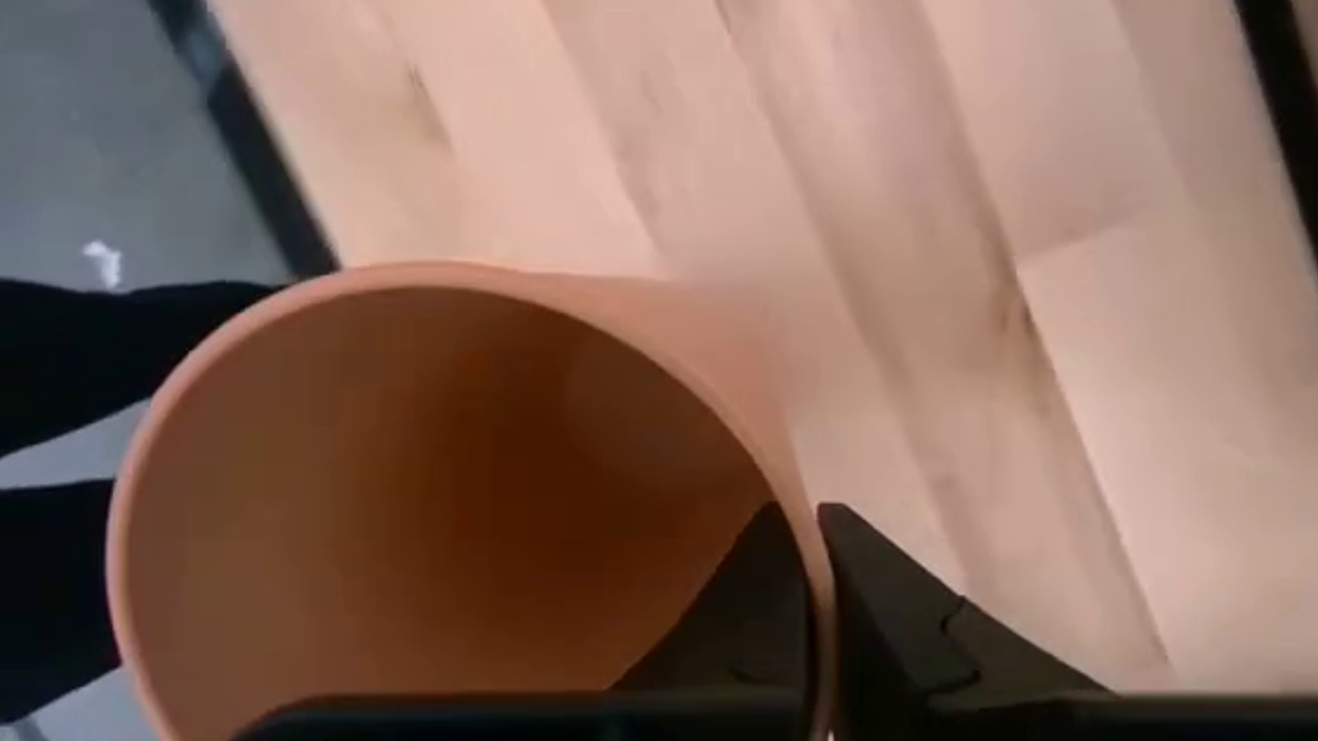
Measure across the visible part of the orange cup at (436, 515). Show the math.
True span ≈ 7.9 cm
Edge pixels: (110, 533), (806, 496)
Span in pixels = √((806 - 110)² + (533 - 496)²) = 697 px
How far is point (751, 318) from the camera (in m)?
0.221
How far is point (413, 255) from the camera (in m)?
0.240
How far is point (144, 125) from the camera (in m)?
1.167
